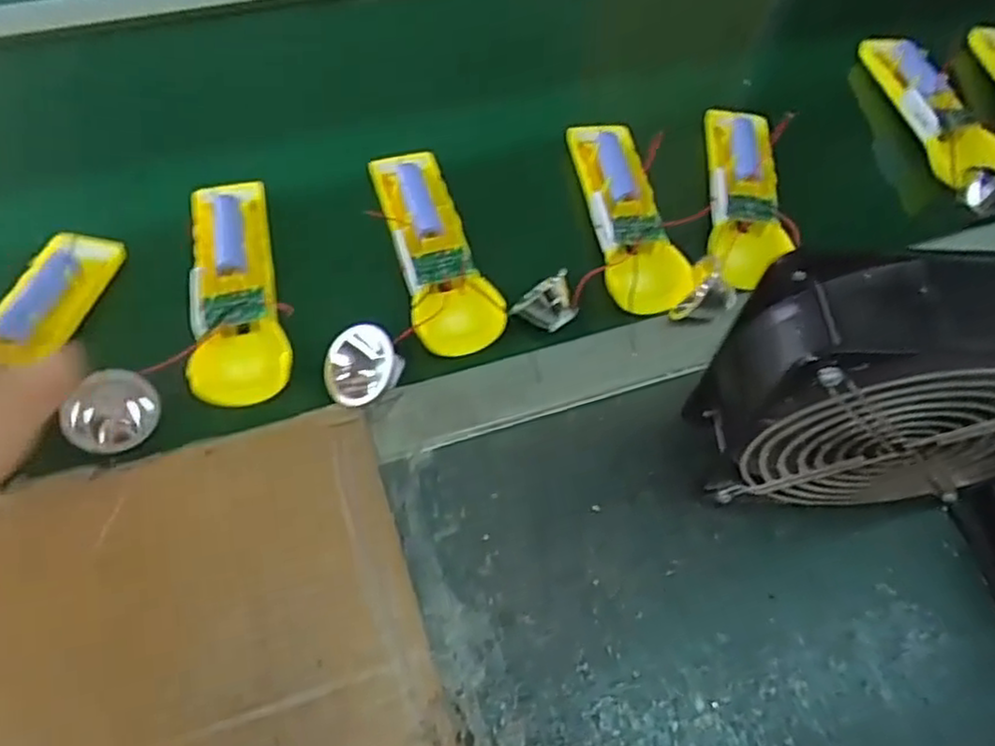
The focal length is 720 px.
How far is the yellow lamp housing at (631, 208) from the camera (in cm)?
45.9
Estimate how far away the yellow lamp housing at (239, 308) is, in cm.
42.3
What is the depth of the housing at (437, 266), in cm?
44.6
